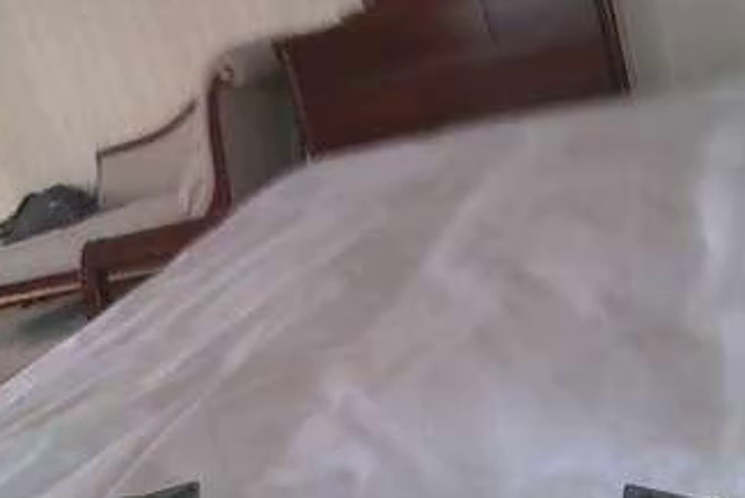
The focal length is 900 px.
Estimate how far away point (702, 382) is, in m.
0.535
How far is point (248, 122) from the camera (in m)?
3.236
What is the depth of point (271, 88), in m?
3.330
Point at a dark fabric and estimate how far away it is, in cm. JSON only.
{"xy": [56, 207], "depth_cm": 391.8}
